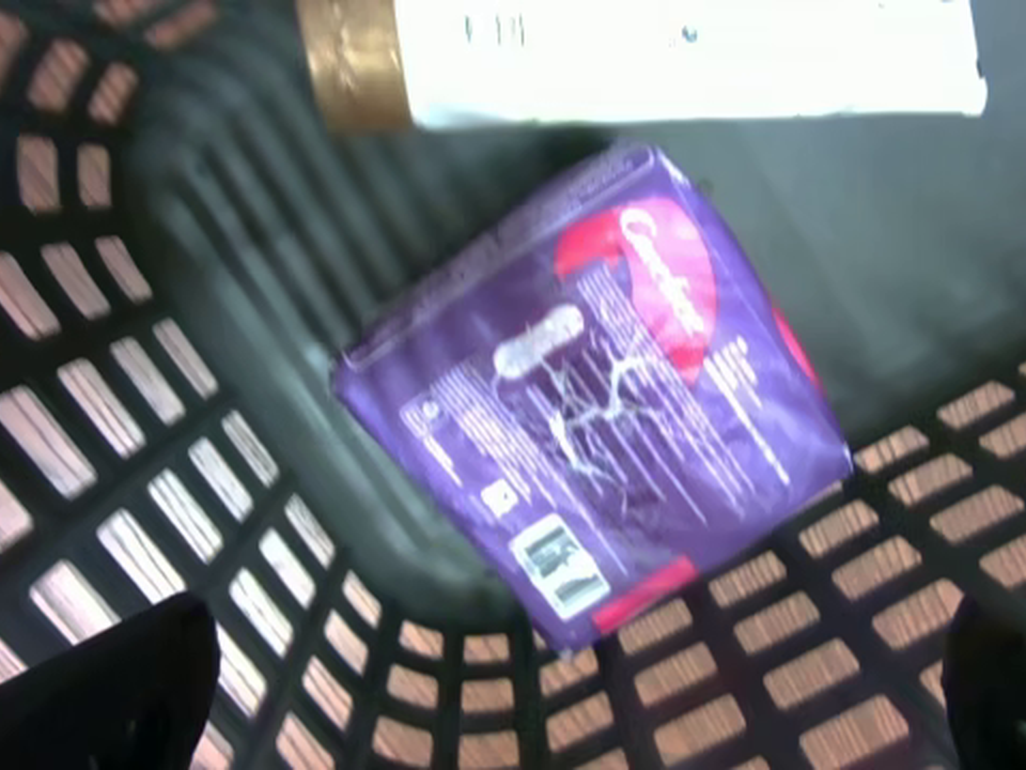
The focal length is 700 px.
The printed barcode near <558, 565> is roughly two centimetres across.
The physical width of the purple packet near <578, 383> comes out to twelve centimetres.
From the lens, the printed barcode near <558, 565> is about twenty-two centimetres away.
